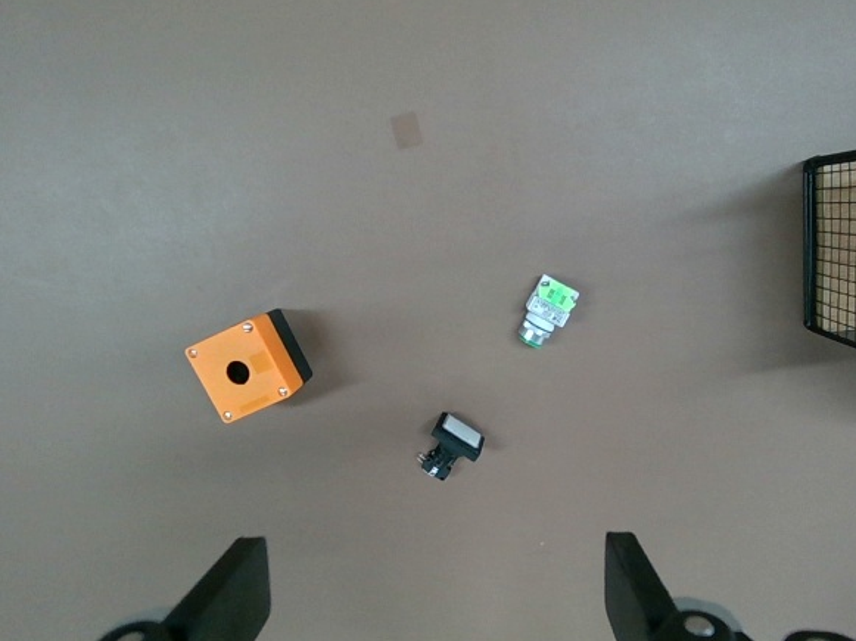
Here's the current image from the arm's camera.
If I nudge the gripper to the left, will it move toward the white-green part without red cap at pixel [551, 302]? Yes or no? No
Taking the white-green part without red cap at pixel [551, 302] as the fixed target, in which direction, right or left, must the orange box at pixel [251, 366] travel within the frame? right
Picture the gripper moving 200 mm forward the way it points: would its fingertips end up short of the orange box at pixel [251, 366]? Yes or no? Yes
